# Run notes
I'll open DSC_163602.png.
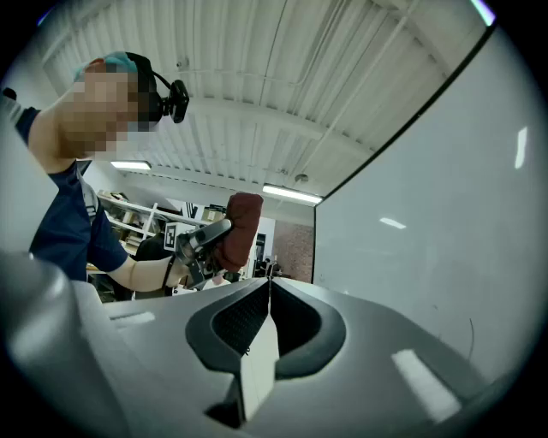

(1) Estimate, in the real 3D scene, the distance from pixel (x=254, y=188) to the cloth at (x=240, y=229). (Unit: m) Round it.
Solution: In the real scene, pixel (x=254, y=188) and the cloth at (x=240, y=229) are separated by 2.6 m, point to point.
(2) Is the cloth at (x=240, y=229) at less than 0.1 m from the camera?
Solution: No
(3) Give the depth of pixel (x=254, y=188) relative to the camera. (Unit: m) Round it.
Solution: In camera coordinates, pixel (x=254, y=188) has a depth of 2.8 m.
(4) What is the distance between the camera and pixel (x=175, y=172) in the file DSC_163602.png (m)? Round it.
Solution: Pixel (x=175, y=172) in the file DSC_163602.png appears at a camera distance of 2.5 m.
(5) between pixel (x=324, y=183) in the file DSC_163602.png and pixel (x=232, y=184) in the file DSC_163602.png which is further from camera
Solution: Given pixel (x=324, y=183) in the file DSC_163602.png and pixel (x=232, y=184) in the file DSC_163602.png, the farther one from the lens is pixel (x=232, y=184) in the file DSC_163602.png.
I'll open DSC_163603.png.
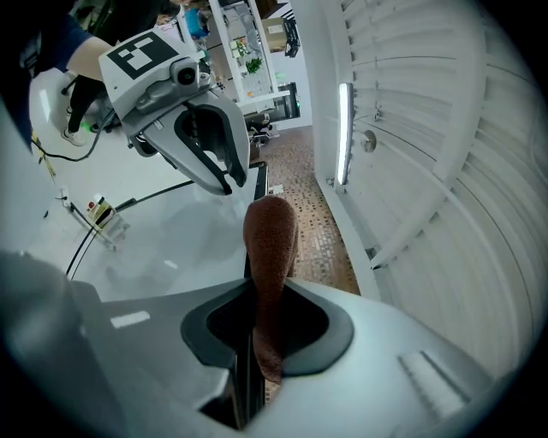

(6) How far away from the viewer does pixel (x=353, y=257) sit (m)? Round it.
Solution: Pixel (x=353, y=257) is at a depth of 1.5 m.
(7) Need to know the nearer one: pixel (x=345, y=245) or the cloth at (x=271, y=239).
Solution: Of pixel (x=345, y=245) and the cloth at (x=271, y=239), nearest the camera position is the cloth at (x=271, y=239).
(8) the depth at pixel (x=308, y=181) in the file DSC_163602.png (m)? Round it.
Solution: The distance from the camera to pixel (x=308, y=181) in the file DSC_163602.png is 2.2 m.
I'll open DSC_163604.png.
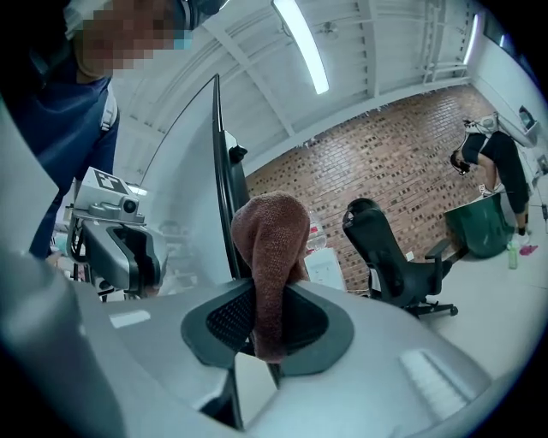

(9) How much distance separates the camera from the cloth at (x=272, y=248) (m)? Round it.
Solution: Along the camera's viewing axis, the cloth at (x=272, y=248) is 0.1 m out.
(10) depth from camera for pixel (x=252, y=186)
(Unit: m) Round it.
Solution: By my estimate, pixel (x=252, y=186) is 2.2 m from the camera.
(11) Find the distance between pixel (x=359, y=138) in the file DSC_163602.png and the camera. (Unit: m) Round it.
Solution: Pixel (x=359, y=138) in the file DSC_163602.png is at a depth of 1.3 m.
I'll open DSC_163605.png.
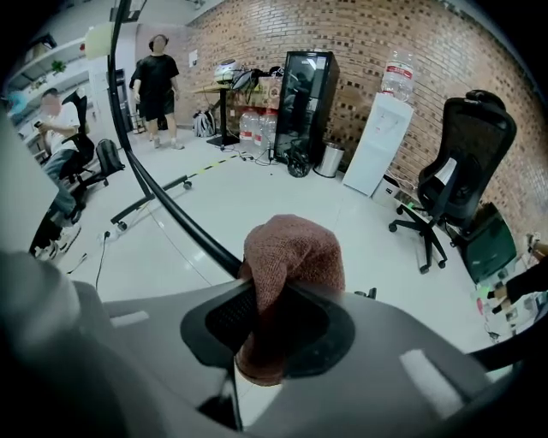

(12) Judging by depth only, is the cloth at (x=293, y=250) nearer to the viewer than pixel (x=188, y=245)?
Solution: Yes
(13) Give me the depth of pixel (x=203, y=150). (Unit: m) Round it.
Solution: From the viewpoint of this photo, pixel (x=203, y=150) is 1.4 m away.
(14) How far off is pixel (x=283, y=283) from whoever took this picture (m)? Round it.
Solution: Relative to the camera, pixel (x=283, y=283) sits at a depth of 0.1 m.
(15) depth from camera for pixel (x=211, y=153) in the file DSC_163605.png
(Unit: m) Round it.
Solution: Looking through the camera, pixel (x=211, y=153) in the file DSC_163605.png is about 1.3 m away.
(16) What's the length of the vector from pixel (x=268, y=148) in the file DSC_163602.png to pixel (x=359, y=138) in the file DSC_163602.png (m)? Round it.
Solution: In the real scene, pixel (x=268, y=148) in the file DSC_163602.png and pixel (x=359, y=138) in the file DSC_163602.png are separated by 1.3 m, point to point.
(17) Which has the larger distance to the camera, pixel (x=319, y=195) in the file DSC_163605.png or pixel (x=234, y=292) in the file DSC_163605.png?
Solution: Between pixel (x=319, y=195) in the file DSC_163605.png and pixel (x=234, y=292) in the file DSC_163605.png, the more distant from the lens is pixel (x=319, y=195) in the file DSC_163605.png.
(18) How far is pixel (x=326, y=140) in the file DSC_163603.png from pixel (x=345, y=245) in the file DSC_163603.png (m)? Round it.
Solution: As the crow flies, pixel (x=326, y=140) in the file DSC_163603.png to pixel (x=345, y=245) in the file DSC_163603.png is 1.8 m.
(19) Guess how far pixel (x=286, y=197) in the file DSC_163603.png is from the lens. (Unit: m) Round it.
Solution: The estimated depth of pixel (x=286, y=197) in the file DSC_163603.png from the camera is 2.5 m.
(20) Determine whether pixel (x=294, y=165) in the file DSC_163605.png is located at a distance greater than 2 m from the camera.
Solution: No
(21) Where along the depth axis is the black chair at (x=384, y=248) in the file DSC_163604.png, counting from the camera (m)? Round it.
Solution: The black chair at (x=384, y=248) in the file DSC_163604.png sits 0.6 m from the camera.
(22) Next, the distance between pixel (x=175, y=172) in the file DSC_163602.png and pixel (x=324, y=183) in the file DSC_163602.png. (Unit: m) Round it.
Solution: Pixel (x=175, y=172) in the file DSC_163602.png and pixel (x=324, y=183) in the file DSC_163602.png sit about 3.1 m from each other.
